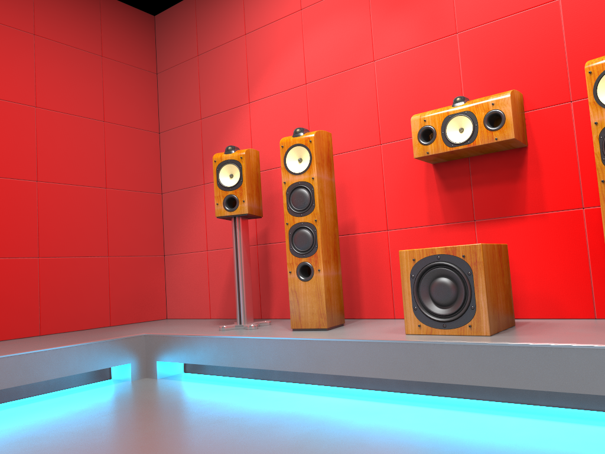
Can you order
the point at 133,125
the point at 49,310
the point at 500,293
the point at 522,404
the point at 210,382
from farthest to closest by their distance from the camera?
the point at 133,125, the point at 49,310, the point at 210,382, the point at 500,293, the point at 522,404

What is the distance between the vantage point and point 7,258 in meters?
3.24

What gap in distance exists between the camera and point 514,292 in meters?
2.56

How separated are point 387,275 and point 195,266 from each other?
1616mm

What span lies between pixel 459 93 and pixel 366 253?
3.34ft

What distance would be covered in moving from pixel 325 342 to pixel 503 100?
1356 mm

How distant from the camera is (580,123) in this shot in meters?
2.41

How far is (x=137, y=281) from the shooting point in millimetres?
3965

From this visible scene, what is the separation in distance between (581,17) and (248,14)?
2176 millimetres

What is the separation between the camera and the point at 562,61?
2461 millimetres

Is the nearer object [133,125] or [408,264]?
[408,264]

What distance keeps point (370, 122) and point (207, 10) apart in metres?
1.76

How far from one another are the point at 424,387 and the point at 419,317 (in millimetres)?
296

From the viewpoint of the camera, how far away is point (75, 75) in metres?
3.73

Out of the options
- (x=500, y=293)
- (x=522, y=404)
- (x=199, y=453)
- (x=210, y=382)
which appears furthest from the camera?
(x=210, y=382)

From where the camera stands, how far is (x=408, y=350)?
2.03 m

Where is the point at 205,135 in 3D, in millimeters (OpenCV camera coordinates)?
(-725, -690, 3934)

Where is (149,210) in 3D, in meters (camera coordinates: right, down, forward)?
(-1.20, -0.13, 4.12)

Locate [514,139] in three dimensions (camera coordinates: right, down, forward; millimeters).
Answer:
(968, -397, 2388)

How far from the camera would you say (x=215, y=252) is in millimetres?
3832

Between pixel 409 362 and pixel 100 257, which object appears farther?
pixel 100 257

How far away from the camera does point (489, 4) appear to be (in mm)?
2678
